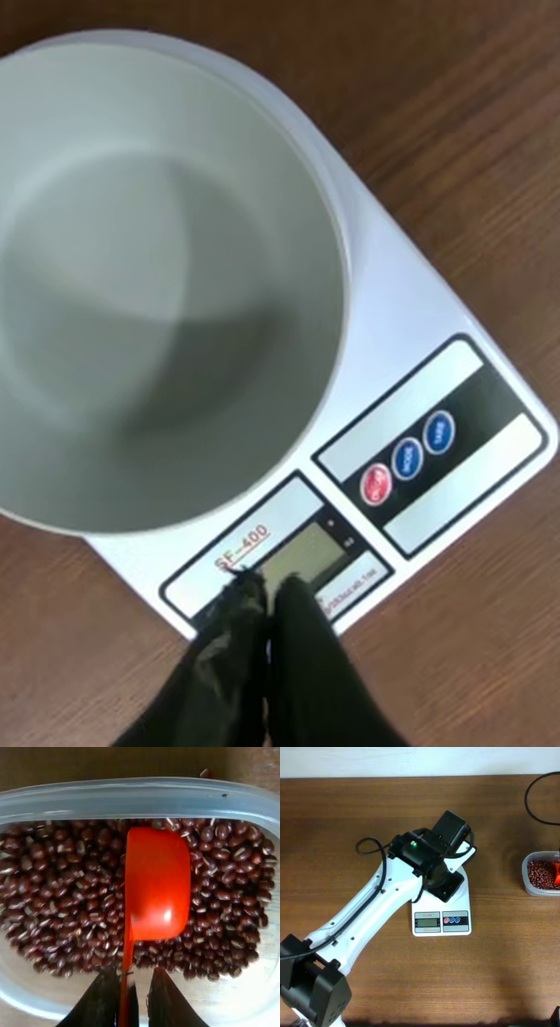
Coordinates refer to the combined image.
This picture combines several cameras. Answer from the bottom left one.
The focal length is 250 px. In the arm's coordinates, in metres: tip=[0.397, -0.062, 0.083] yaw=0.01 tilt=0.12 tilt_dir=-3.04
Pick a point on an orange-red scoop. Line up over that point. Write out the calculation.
Orange-red scoop: at (156, 883)
Going straight down, the gripper lands at: (142, 939)
Error right in the image ≈ 0.004 m
Error up in the image ≈ 0.027 m
Image right, in the arm's axes = (cos(yaw), sin(yaw)) = (cos(0.01), sin(0.01)) = (1.000, 0.010)
Image up, in the arm's axes = (-sin(yaw), cos(yaw)) = (-0.010, 1.000)
Move = error right × image right + error up × image up = 0.004 × (1.000, 0.010) + 0.027 × (-0.010, 1.000) = (0.004, 0.027) m
New position = tip + move = (0.397, -0.062) + (0.004, 0.027) = (0.401, -0.035) m
Length of the move = √(0.004² + 0.027²) = 0.027 m
Already lined up (within 0.02 m)? 0.027 ≥ 0.02, so no
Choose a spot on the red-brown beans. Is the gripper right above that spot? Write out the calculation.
Red-brown beans: at (52, 903)
Going straight down, the gripper lands at: (142, 939)
Error right in the image ≈ -0.047 m
Error up in the image ≈ 0.009 m
Image right, in the arm's axes = (cos(yaw), sin(yaw)) = (cos(0.01), sin(0.01)) = (1.000, 0.010)
Image up, in the arm's axes = (-sin(yaw), cos(yaw)) = (-0.010, 1.000)
Move = error right × image right + error up × image up = -0.047 × (1.000, 0.010) + 0.009 × (-0.010, 1.000) = (-0.047, 0.009) m
New position = tip + move = (0.397, -0.062) + (-0.047, 0.009) = (0.350, -0.053) m
Length of the move = √((-0.047)² + 0.009²) = 0.048 m
Lined up (within 0.02 m)? 0.048 ≥ 0.02, so no
